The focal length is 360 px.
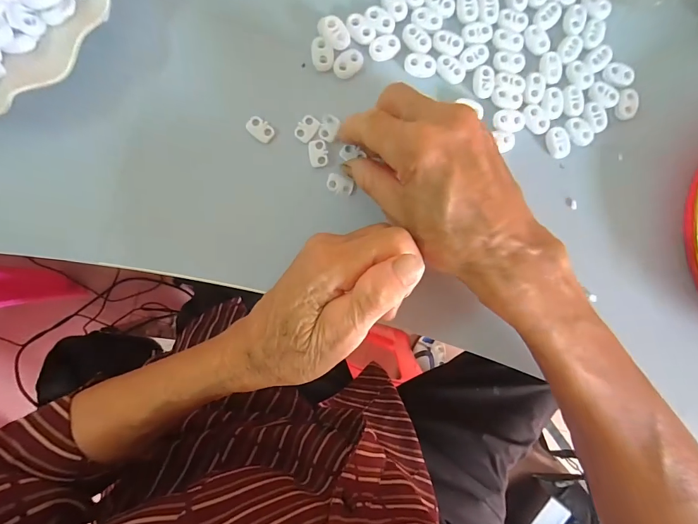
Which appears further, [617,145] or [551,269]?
[617,145]

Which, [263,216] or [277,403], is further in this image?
[277,403]

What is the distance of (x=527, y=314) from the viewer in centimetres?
18.2

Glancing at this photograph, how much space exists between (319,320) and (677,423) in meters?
0.203

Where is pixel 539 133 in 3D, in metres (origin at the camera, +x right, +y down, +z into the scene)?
(0.136, -0.091, 0.257)

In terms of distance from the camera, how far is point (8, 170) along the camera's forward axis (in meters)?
0.236

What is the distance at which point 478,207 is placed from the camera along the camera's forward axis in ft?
0.587

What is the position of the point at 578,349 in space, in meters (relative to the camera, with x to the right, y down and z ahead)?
(0.117, 0.045, 0.184)

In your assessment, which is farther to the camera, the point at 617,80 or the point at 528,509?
the point at 528,509

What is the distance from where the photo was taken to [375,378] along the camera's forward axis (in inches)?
16.95

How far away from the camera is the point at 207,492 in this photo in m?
0.222

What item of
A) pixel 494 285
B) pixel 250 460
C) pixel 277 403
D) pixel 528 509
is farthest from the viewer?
pixel 528 509

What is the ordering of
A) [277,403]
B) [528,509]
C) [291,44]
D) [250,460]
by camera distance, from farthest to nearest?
[528,509] → [277,403] → [250,460] → [291,44]

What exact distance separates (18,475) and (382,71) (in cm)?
33.6

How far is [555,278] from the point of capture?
0.185 m

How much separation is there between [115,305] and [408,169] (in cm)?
94.6

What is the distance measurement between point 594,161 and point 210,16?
28.8 centimetres

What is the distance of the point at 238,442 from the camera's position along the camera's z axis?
29.5 cm

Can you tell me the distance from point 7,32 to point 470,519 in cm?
56.3

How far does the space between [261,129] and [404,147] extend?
0.365 ft

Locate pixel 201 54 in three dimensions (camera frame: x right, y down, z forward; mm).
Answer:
(-104, -147, 256)

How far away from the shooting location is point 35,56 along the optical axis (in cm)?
21.1

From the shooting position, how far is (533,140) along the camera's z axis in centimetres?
26.1
